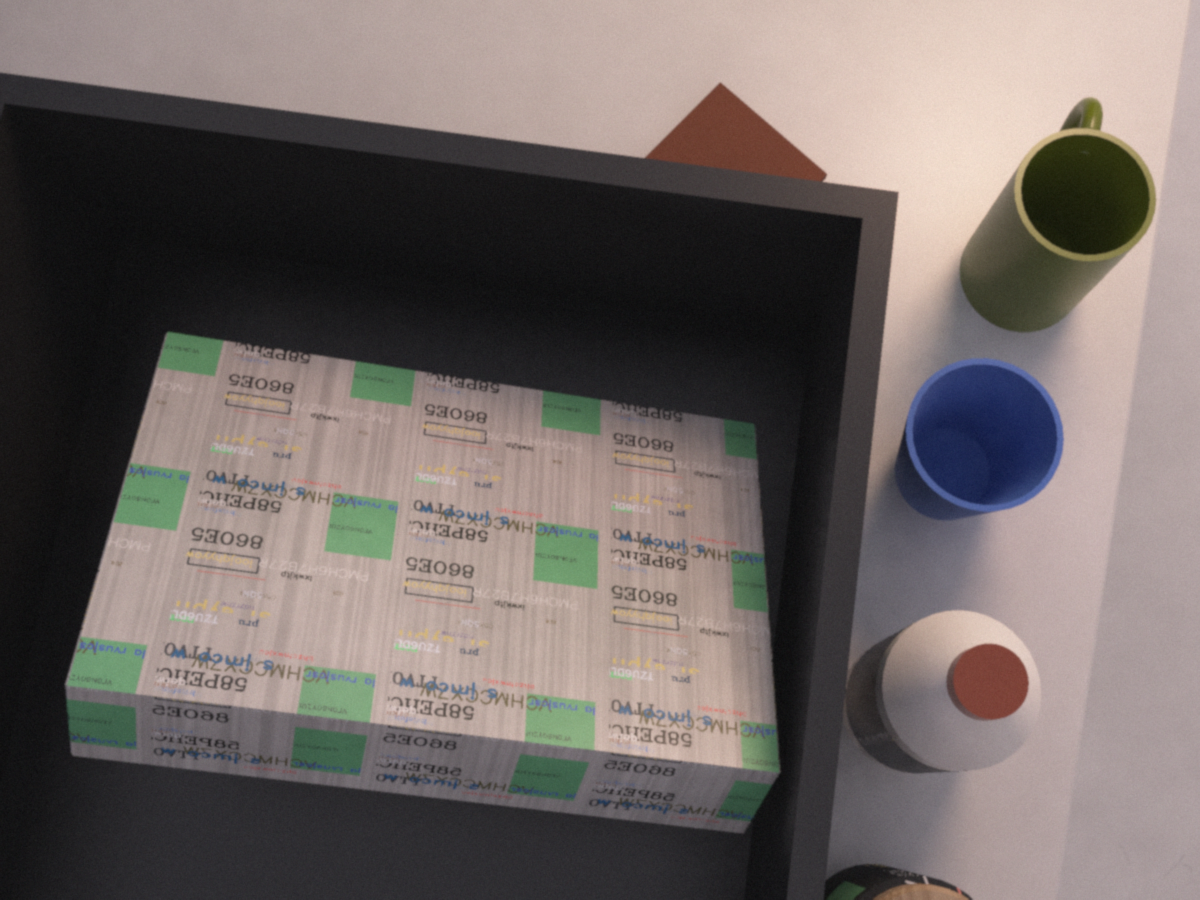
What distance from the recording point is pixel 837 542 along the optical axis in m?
0.62

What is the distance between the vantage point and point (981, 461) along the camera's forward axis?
79.9 centimetres

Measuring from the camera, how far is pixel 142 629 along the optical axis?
61.0 centimetres

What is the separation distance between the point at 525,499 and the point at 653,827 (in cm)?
18.6

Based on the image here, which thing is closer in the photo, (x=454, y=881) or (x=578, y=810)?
(x=578, y=810)

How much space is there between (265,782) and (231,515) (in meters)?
0.18

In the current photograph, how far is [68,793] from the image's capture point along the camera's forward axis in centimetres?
76.4

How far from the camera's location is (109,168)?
724 mm

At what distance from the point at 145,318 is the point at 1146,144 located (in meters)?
0.55

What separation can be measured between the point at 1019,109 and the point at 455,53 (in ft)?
1.03

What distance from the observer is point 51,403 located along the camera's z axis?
76.2 cm

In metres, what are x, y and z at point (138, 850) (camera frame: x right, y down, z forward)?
(-0.227, 0.197, 0.758)

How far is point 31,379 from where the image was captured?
28.87 inches

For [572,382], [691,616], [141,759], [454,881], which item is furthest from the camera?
[572,382]

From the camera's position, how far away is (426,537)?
669 millimetres

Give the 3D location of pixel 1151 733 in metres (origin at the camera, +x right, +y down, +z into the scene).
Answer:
(0.502, 0.258, 1.400)

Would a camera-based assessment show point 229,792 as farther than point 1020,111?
No
